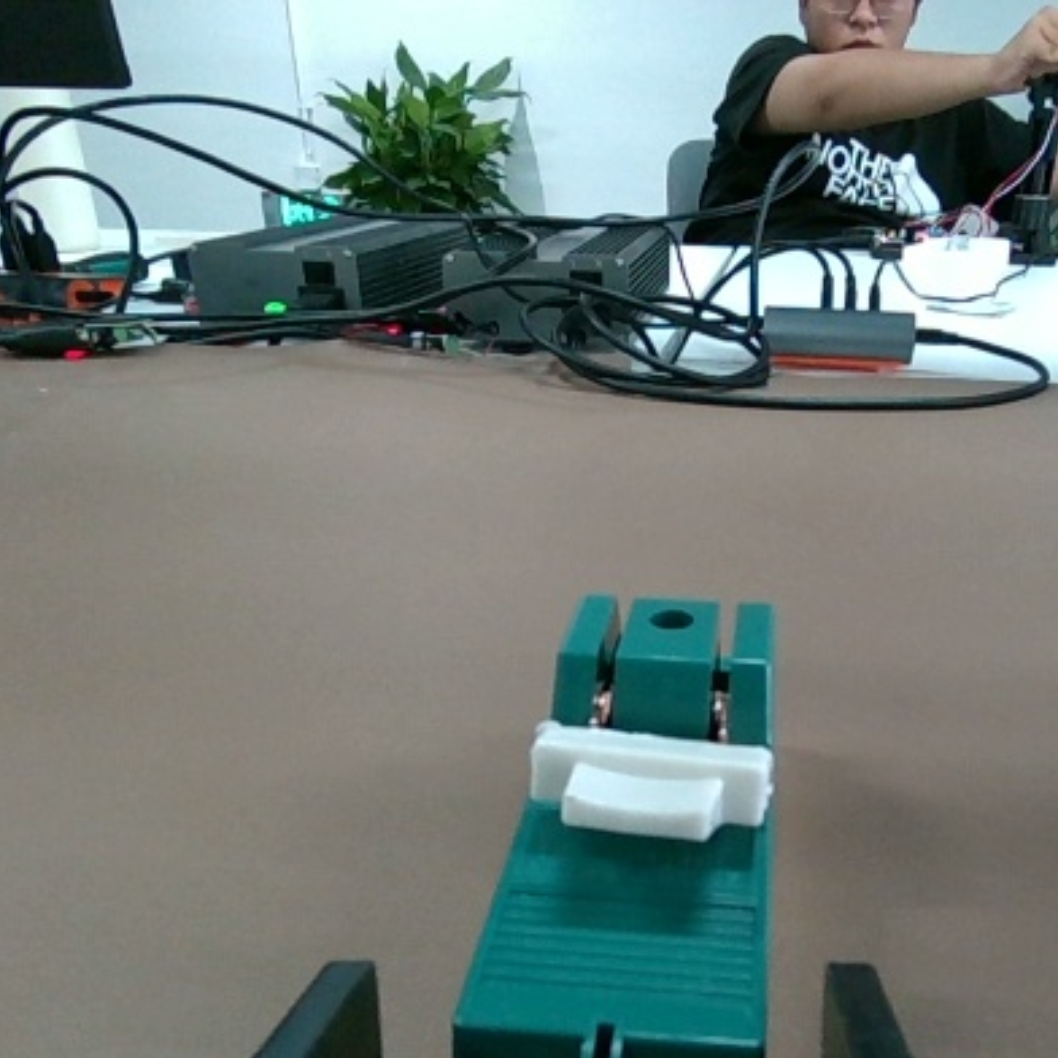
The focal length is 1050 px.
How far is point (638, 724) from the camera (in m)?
0.196
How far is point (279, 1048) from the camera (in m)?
0.127
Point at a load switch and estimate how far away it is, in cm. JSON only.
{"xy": [624, 905], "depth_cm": 16.1}
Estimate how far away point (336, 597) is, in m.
0.328
